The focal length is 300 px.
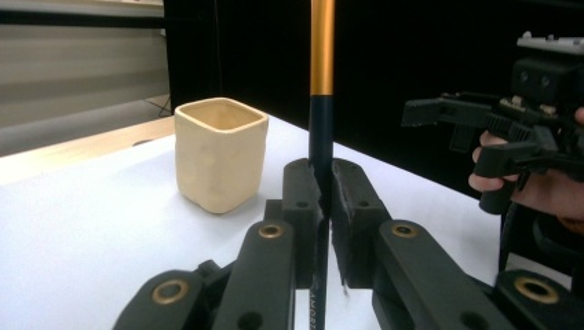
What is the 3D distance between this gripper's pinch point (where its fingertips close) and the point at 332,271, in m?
0.22

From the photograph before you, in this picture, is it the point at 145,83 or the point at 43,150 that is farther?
the point at 145,83

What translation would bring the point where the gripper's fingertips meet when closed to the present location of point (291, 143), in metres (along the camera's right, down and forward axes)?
(-0.012, -0.047, 0.434)

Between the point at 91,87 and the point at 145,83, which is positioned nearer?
the point at 91,87

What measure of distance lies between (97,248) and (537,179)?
42.2 cm

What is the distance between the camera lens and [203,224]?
0.33 m

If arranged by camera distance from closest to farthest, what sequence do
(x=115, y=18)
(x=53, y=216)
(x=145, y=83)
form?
(x=53, y=216)
(x=115, y=18)
(x=145, y=83)

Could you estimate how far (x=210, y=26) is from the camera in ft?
4.17

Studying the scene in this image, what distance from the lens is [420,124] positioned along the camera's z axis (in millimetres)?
287

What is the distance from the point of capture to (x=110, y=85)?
57.65 inches

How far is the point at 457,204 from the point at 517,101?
0.24m

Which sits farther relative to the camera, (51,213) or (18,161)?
(18,161)

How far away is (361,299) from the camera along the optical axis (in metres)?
0.28

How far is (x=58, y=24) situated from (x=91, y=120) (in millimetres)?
684

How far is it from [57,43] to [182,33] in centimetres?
52.6

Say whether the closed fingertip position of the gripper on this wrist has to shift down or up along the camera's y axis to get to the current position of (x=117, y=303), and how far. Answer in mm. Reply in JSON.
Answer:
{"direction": "down", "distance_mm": 104}

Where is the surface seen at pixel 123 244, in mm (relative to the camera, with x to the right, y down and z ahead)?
(-166, 77, 291)

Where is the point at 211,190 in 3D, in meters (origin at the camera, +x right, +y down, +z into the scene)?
(-0.088, 0.027, 0.326)

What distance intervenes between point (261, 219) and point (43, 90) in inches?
55.71

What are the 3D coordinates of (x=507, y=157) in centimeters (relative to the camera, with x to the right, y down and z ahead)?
(14.2, -0.5, 19.6)

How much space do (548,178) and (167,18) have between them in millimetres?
1290

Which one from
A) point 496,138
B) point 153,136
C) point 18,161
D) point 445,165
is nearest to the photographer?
point 496,138

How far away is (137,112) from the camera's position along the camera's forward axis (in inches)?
65.14

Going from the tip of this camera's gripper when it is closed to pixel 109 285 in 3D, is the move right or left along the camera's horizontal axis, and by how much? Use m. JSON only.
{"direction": "left", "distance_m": 0.165}

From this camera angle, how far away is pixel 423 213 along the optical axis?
0.42m

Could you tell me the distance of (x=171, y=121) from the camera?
58.4 cm

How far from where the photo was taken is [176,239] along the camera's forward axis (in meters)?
0.31
